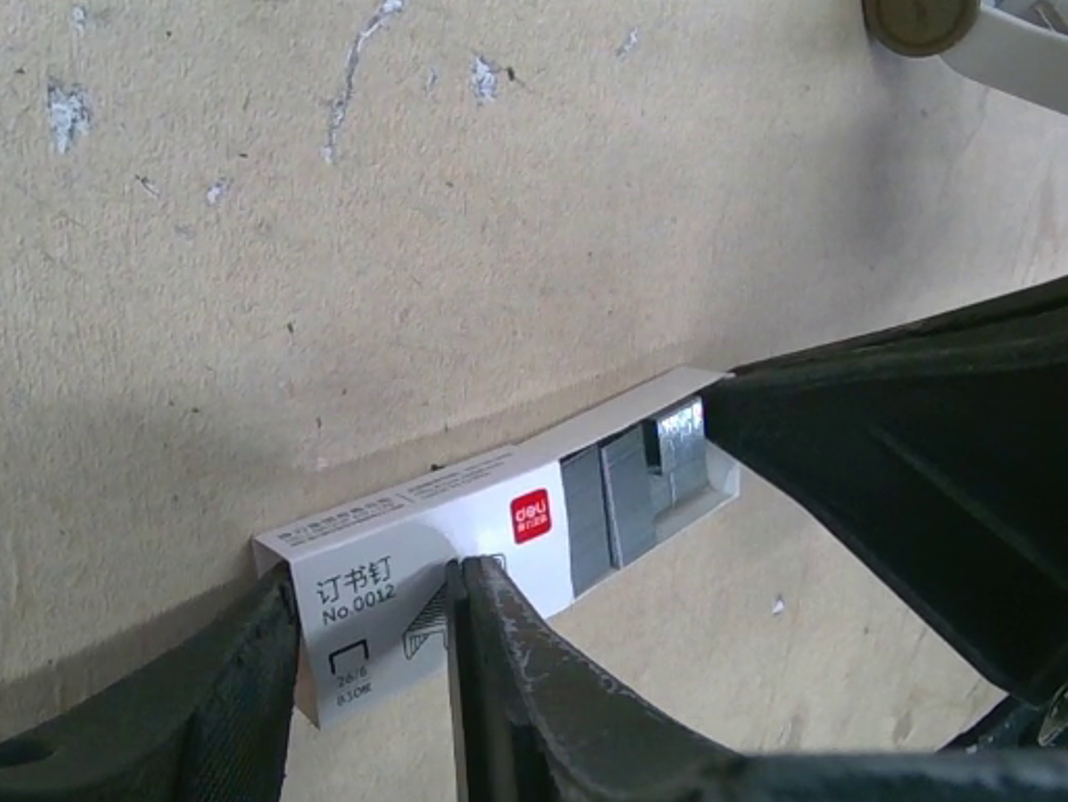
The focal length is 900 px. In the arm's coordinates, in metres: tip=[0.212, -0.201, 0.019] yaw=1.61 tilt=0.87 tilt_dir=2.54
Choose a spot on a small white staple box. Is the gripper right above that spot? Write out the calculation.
Small white staple box: at (367, 553)
Going straight down, the gripper lands at: (387, 576)
Offset right in the picture ≈ -0.006 m
Offset up in the picture ≈ 0.005 m
Picture right, in the arm's axes = (cos(yaw), sin(yaw)) = (cos(1.61), sin(1.61)) = (-0.039, 0.999)
Picture up, in the arm's axes = (-sin(yaw), cos(yaw)) = (-0.999, -0.039)
Move = offset right * picture right + offset up * picture up = -0.006 * (-0.039, 0.999) + 0.005 * (-0.999, -0.039) = (-0.005, -0.006) m
New position = tip + move = (0.212, -0.201) + (-0.005, -0.006) = (0.207, -0.207) m
Length of the move = sqrt((-0.005)^2 + (-0.006)^2) = 0.008 m
Lined up (within 0.02 m)? 0.008 < 0.02, so yes
